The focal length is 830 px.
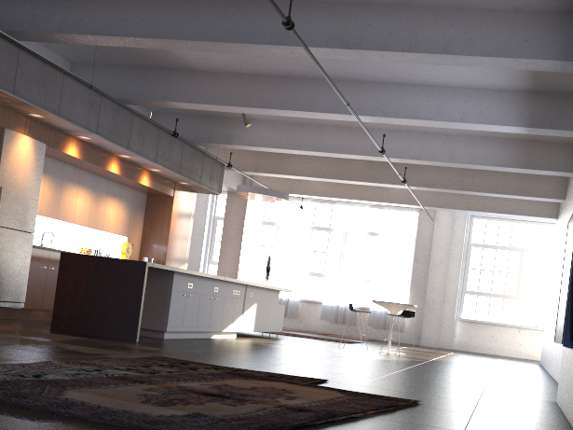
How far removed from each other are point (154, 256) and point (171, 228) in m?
0.62

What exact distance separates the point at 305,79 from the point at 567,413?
6979 mm

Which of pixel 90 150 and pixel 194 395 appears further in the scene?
pixel 90 150

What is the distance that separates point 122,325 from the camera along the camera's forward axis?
9941mm

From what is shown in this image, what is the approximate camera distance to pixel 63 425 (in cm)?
365

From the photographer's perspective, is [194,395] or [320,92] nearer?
[194,395]

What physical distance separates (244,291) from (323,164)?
5.00 meters

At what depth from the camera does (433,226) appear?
2279cm

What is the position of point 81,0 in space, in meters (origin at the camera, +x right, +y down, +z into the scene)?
(-2.37, -2.47, 10.02)

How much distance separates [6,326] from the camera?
9.74m

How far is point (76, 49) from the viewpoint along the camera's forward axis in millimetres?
12518

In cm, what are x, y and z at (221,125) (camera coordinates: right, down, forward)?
(-120, -165, 1566)

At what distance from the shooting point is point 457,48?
8.74 meters

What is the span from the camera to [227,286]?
13.1 metres

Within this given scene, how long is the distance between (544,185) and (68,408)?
14259 mm

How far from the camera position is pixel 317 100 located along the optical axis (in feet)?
39.8

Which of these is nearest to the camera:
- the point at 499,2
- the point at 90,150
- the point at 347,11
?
the point at 499,2

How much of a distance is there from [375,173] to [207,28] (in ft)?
28.6

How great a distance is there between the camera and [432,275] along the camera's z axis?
2249 cm

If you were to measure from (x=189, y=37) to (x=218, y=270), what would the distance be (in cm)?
1219

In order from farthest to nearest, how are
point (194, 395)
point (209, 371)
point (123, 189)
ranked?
point (123, 189)
point (209, 371)
point (194, 395)

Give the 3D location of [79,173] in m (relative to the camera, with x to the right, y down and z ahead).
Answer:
(-3.34, -0.66, 13.74)

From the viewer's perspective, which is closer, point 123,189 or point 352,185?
point 123,189
